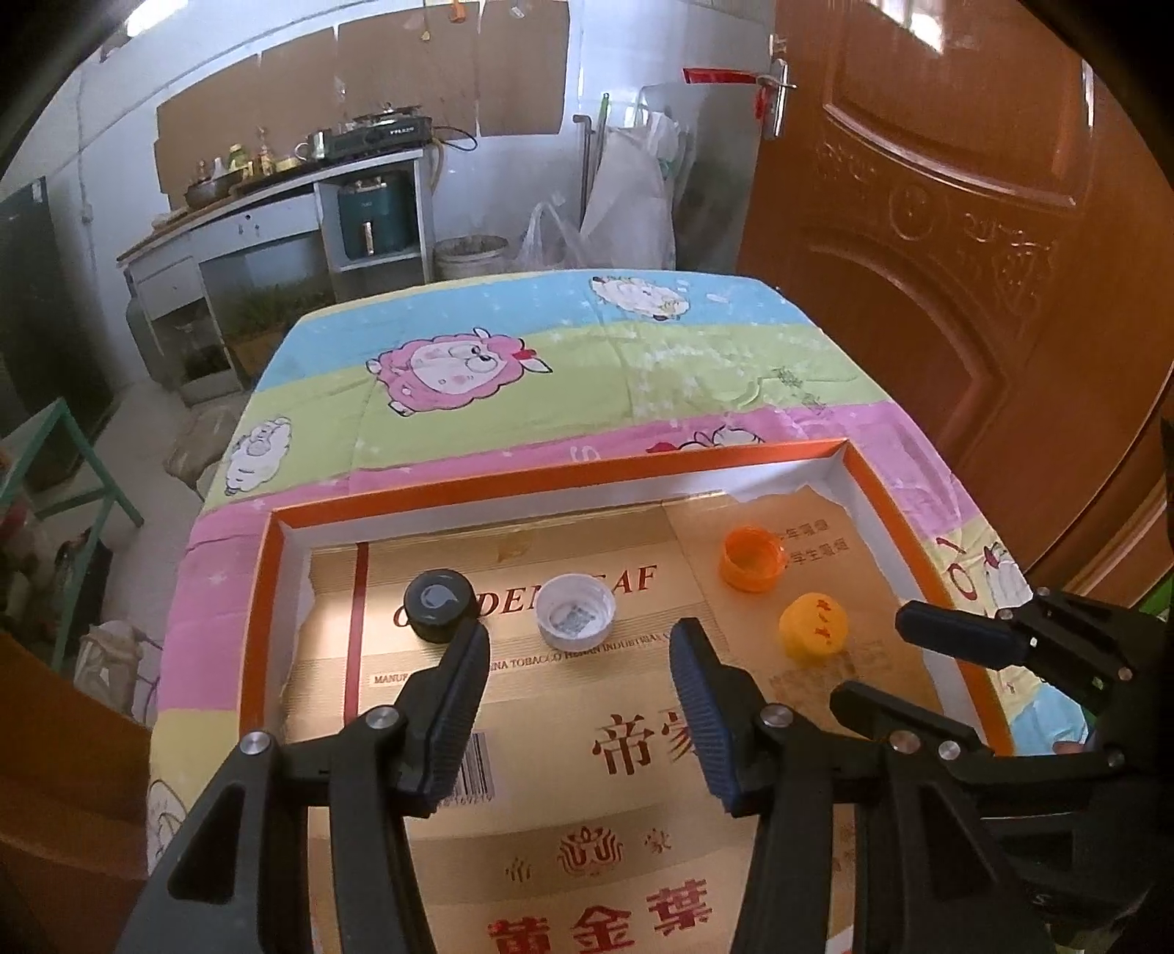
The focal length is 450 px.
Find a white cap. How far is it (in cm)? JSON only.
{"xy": [572, 607], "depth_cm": 17.1}
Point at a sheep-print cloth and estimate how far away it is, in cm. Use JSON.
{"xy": [511, 372], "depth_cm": 30.0}
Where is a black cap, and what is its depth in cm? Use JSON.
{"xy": [438, 597], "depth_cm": 17.0}
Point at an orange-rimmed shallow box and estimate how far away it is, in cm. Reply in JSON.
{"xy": [580, 829], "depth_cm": 12.7}
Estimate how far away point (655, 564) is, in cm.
19.8
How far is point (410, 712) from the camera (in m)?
0.08
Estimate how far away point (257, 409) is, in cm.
27.5
